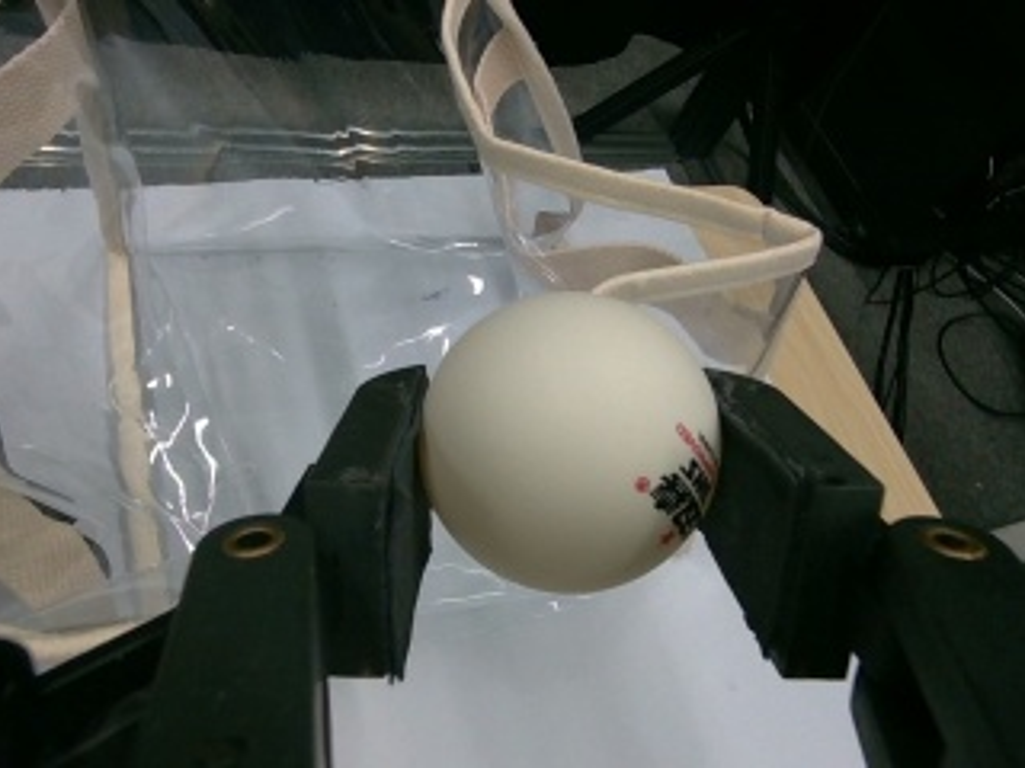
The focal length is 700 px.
Prompt: From which side should air be blown at the bag at (113, 334) to move it toward the photo's middle, left or right?
Response: left

Prompt: From the point of view of a person staring straight into this camera, is the bag at (113, 334) toward their left or right?
Response: right

